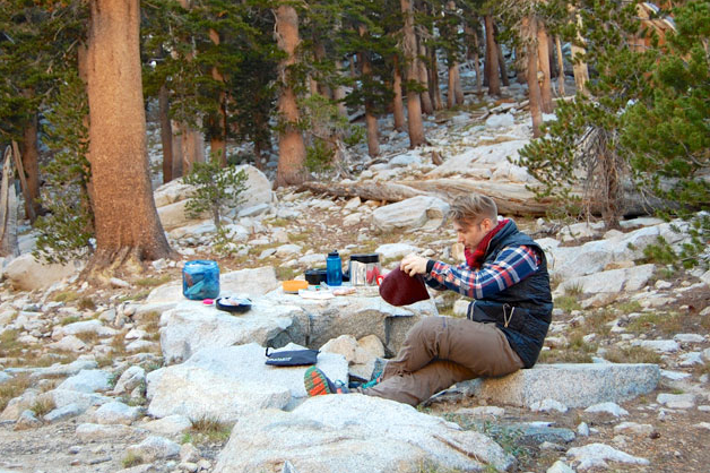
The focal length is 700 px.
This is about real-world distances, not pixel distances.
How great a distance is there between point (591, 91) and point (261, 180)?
961 cm

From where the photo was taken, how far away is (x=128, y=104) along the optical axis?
36.4 ft

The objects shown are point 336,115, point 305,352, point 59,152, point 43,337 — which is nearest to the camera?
point 305,352

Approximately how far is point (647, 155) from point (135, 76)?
8294mm

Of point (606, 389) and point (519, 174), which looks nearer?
point (606, 389)

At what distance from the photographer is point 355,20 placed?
29.0 meters

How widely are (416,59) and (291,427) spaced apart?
77.8 ft

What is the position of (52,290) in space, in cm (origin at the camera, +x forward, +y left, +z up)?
(1129, 493, -88)

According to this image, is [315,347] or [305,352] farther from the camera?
[315,347]

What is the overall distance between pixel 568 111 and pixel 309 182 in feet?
32.3

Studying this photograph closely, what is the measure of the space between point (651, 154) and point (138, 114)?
8142mm

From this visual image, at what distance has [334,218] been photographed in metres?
15.0

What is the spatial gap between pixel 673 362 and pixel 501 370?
1620 mm

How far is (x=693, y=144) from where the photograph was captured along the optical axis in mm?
5336

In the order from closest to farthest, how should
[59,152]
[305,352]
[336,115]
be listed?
[305,352]
[59,152]
[336,115]

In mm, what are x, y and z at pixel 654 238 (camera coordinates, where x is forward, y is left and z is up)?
(8332, -3525, -19)

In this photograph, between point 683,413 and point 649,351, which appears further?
point 649,351

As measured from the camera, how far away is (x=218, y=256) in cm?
1236

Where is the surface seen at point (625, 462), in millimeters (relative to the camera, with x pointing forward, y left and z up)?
(3596, -1373, -1144)

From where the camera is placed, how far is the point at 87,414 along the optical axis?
4.81m

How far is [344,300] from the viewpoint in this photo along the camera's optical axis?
642cm

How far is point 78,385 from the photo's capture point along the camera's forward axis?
18.7 feet

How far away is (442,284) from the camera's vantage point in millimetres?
4637
